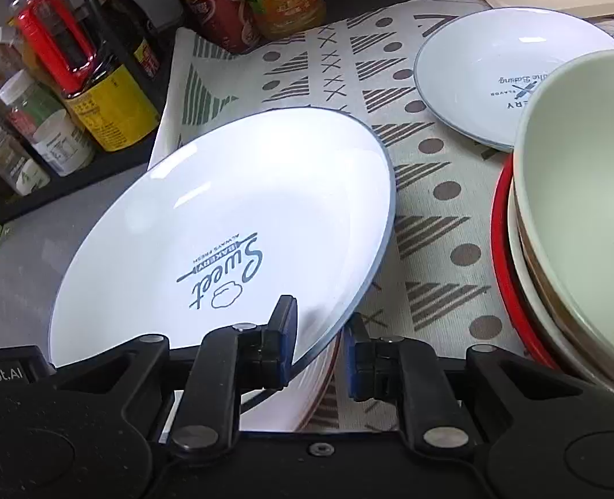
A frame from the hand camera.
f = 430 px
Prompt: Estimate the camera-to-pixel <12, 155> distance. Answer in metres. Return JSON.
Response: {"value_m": 0.391}

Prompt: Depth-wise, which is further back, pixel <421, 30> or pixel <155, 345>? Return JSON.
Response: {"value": "pixel <421, 30>"}

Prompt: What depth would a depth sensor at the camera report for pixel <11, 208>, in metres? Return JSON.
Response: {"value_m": 0.433}

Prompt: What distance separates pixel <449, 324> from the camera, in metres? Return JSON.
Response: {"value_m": 0.216}

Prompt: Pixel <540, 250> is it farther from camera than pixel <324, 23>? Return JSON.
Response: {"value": false}

